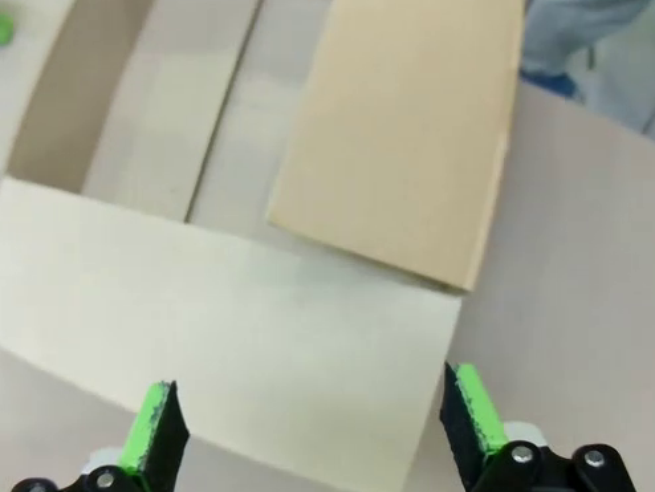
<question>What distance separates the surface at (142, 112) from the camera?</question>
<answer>42.3 centimetres</answer>
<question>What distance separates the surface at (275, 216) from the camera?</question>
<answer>25.2 centimetres</answer>
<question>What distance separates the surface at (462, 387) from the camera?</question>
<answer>13.3 centimetres</answer>
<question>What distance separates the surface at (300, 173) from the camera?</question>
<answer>25.5 centimetres</answer>
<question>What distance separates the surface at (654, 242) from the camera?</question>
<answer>35.1 centimetres</answer>
